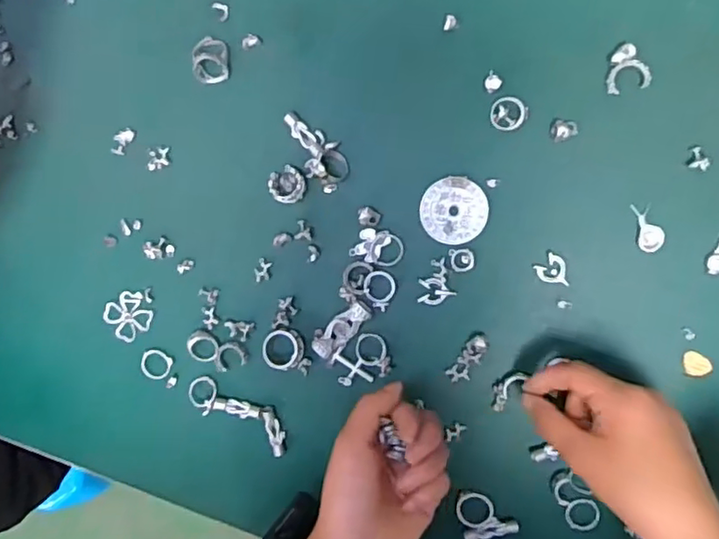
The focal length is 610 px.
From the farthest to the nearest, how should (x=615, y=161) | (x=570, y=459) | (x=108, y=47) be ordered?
(x=108, y=47) → (x=615, y=161) → (x=570, y=459)

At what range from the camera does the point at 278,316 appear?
41.6 cm

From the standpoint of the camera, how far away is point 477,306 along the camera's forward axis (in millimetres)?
400

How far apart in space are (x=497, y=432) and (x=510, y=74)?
23.2 centimetres

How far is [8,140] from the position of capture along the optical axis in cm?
43.4

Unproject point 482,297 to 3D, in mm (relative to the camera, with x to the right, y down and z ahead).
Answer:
(80, 18, 399)

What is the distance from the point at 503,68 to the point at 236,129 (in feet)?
0.578

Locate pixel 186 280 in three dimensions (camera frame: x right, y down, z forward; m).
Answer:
(-0.123, 0.008, 0.426)

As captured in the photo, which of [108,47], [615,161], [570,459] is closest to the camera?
[570,459]

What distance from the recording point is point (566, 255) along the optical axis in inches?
15.25

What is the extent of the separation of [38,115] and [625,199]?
40.3 cm

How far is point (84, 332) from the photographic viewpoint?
1.438 feet

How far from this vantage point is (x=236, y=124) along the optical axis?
407 mm

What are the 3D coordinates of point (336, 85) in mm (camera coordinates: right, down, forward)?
(-15, -121, 399)

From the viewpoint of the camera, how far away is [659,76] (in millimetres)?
366

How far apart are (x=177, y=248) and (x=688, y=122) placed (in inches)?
13.31

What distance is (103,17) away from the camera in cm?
41.4

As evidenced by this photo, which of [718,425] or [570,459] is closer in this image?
[570,459]

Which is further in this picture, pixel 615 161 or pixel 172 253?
pixel 172 253

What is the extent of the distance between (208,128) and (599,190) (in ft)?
0.843

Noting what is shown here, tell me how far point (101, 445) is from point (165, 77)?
0.272 m

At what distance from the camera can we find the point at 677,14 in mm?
362
